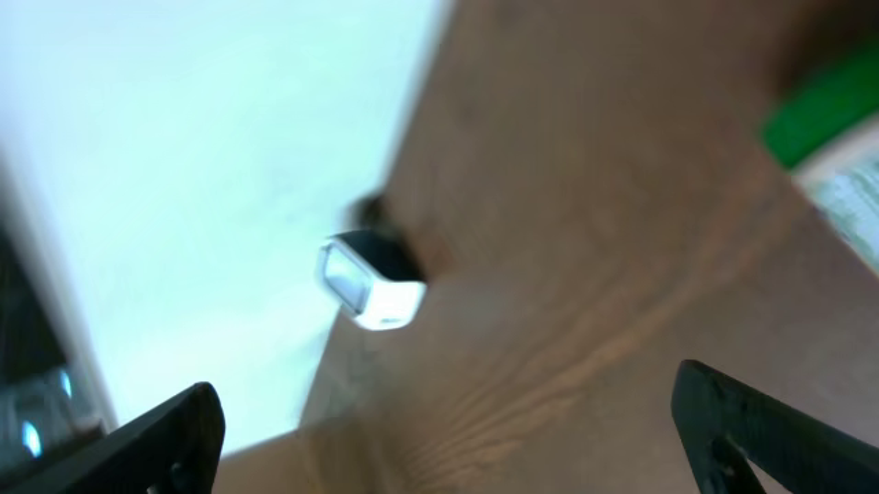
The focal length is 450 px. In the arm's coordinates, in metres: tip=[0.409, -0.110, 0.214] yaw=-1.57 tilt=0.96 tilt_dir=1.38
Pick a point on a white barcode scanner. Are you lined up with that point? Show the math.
White barcode scanner: pixel (371, 276)
Spot straight below the gripper: (810, 245)
Gap right in the image ≈ -0.368 m
Gap up in the image ≈ -0.111 m
Image right, in the arm's axes = (cos(yaw), sin(yaw)) = (cos(-1.57), sin(-1.57)) = (0.001, -1.000)
Image up, in the arm's axes = (-sin(yaw), cos(yaw)) = (1.000, 0.001)
Move = gap right × image right + gap up × image up = -0.368 × (0.001, -1.000) + (-0.111) × (1.000, 0.001) = (-0.111, 0.368) m
Target = tip + move = (0.409, -0.110) + (-0.111, 0.368) = (0.298, 0.258) m
Distance to move = √((-0.111)² + 0.368²) = 0.384 m
Lined up (within 0.02 m)? 0.384 ≥ 0.02, so no
